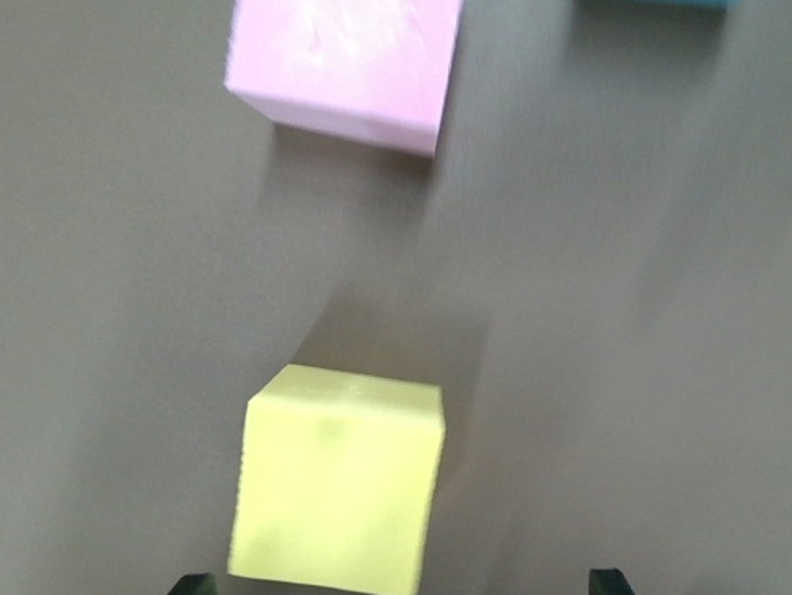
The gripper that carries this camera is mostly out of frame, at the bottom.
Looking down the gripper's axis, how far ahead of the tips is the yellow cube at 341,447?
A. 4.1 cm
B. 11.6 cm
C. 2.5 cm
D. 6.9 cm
A
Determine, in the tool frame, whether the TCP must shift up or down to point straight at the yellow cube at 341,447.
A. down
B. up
B
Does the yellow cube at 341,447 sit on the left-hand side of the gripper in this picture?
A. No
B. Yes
B
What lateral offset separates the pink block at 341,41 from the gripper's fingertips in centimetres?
Left by 1.9 cm.
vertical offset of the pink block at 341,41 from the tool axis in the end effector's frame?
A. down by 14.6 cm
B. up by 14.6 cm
B
